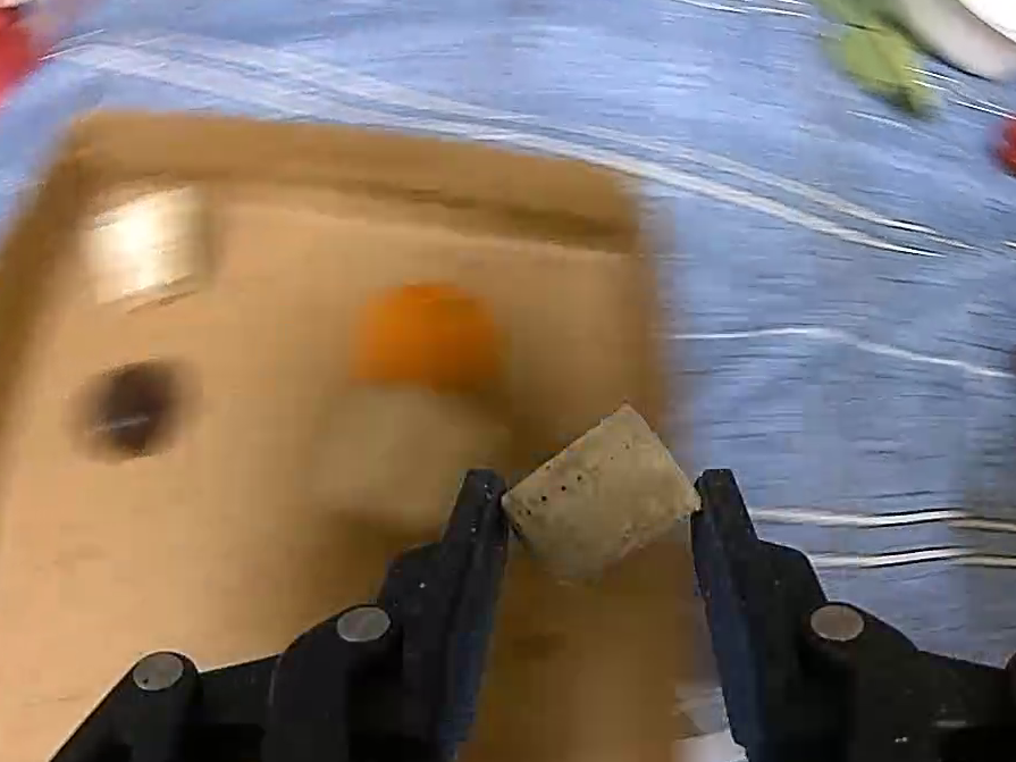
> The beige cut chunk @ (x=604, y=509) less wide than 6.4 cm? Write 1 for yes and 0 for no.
1
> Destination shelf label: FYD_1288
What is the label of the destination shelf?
The destination shelf label is FYD_1288.
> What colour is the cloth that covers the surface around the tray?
Blue
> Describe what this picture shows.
A black two-fingered gripper holds a pale beige chunk above the edge of a brown tray containing several blurry objects, with a blue striped cloth around it.
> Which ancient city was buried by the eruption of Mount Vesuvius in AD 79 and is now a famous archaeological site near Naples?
Pompeii
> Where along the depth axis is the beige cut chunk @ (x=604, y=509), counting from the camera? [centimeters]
11.0 cm
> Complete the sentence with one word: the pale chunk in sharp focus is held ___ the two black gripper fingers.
Between
